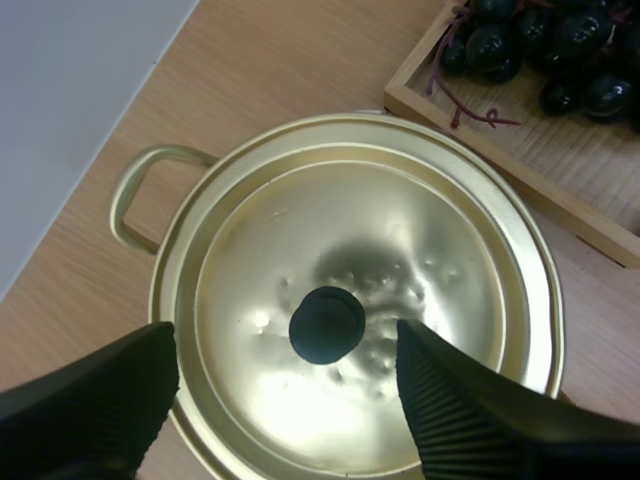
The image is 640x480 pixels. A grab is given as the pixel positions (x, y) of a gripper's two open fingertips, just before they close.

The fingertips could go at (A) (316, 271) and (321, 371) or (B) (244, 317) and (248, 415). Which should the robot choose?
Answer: A

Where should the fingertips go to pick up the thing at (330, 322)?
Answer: [[307, 264], [365, 376]]

